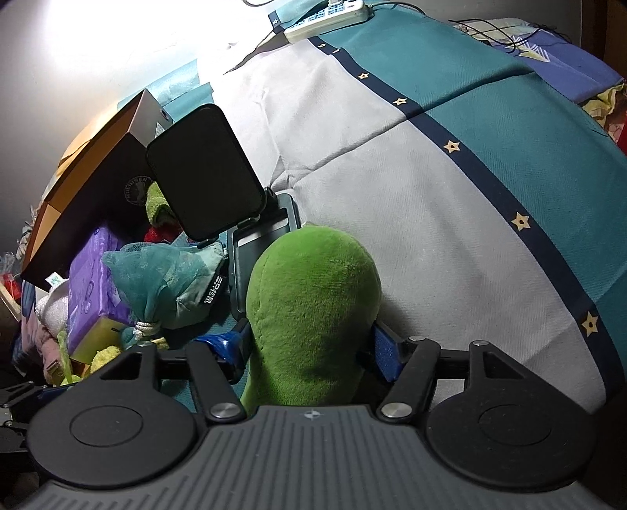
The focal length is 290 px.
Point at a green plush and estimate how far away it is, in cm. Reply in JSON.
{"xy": [313, 297], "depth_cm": 11.3}
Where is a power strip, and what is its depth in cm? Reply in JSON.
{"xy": [325, 17], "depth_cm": 41.4}
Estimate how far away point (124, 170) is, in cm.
28.2
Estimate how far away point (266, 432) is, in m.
0.050
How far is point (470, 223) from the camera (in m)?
0.185
